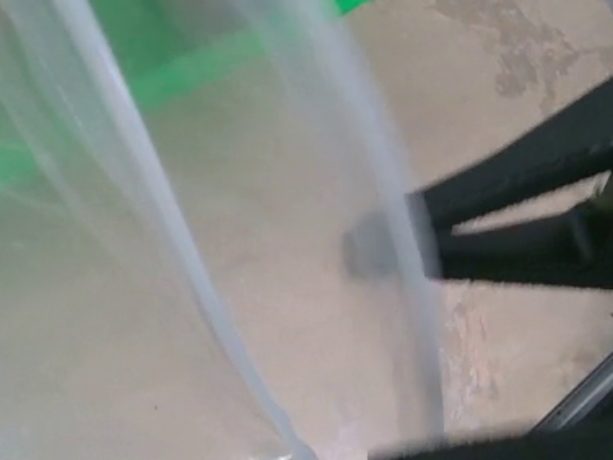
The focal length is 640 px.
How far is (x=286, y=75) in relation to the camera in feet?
1.33

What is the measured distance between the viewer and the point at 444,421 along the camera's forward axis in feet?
1.38

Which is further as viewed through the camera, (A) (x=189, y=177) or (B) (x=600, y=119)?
(A) (x=189, y=177)

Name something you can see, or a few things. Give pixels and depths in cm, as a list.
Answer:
- zipper [186, 244]: 35.6 cm

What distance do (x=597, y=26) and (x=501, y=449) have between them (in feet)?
2.12

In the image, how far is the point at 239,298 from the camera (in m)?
0.37

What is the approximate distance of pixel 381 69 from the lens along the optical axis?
48.5cm

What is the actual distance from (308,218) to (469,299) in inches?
5.75

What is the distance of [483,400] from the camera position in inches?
17.42

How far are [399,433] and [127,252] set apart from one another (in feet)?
0.65

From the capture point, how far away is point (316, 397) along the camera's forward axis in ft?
1.23

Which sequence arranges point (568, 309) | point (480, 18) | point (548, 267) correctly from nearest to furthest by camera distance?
point (548, 267) < point (568, 309) < point (480, 18)

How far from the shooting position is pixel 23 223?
32.8 centimetres

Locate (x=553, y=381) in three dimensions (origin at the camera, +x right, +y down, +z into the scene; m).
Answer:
(0.192, 0.117, 0.482)

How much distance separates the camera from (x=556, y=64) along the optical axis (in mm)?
594

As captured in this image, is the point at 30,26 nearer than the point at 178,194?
Yes

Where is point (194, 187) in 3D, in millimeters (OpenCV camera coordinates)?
(-66, -24, 376)

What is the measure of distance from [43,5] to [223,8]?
0.10 metres
